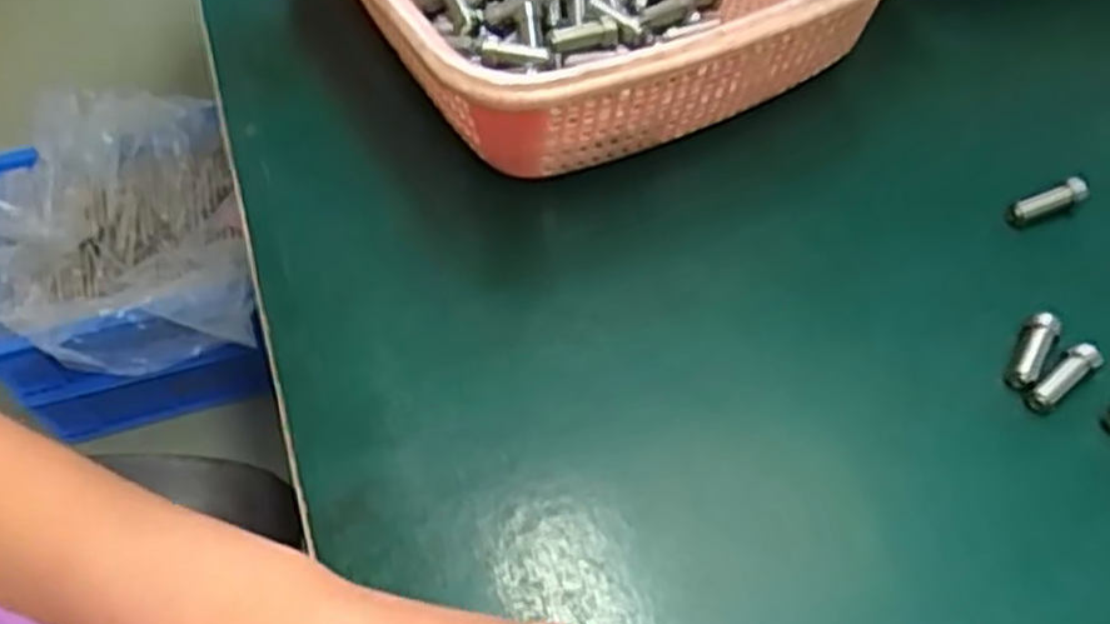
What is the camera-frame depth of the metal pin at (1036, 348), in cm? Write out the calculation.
Opposite edges: (1049, 311), (1018, 393)
True span across the line of sight: about 2.9 cm
Span in the image = sqrt((1049 - 1018)^2 + (393 - 311)^2) = 88 px
Focal length: about 980 px
Depth = focal length * true span / span in the image = 980 * 2.9 / 88 = 32.3 cm
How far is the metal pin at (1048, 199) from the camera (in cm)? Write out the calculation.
Opposite edges: (1008, 222), (1088, 185)
True span across the line of sight: about 3.2 cm
Span in the image = sqrt((1088 - 1008)^2 + (222 - 185)^2) = 88 px
Depth = focal length * true span / span in the image = 980 * 3.2 / 88 = 35.6 cm
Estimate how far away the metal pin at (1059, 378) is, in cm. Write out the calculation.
Opposite edges: (1028, 408), (1096, 346)
True span across the line of sight: about 3.0 cm
Span in the image = sqrt((1096 - 1028)^2 + (408 - 346)^2) = 92 px
Depth = focal length * true span / span in the image = 980 * 3.0 / 92 = 32.0 cm
